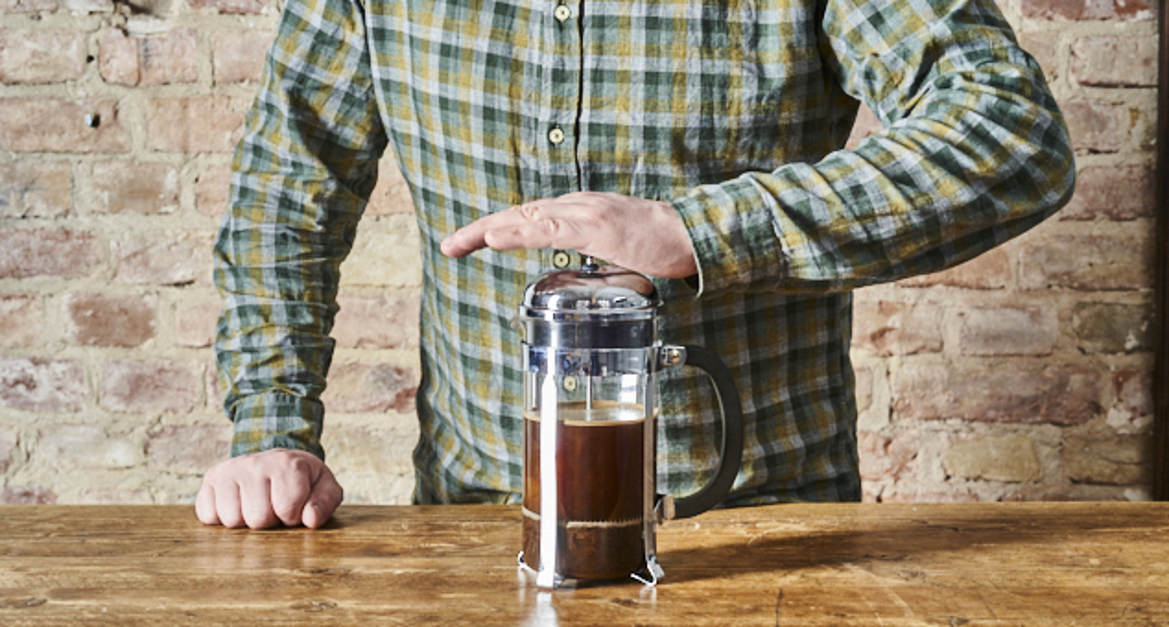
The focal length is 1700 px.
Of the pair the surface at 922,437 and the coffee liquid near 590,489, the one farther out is the surface at 922,437.
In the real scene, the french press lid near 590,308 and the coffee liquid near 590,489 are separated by 0.4 feet, point to point.
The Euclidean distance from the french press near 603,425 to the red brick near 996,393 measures 3.2 feet.
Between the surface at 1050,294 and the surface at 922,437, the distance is 0.7 feet.
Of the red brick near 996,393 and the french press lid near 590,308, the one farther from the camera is the red brick.
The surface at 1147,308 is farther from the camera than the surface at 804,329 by 1.4 feet.
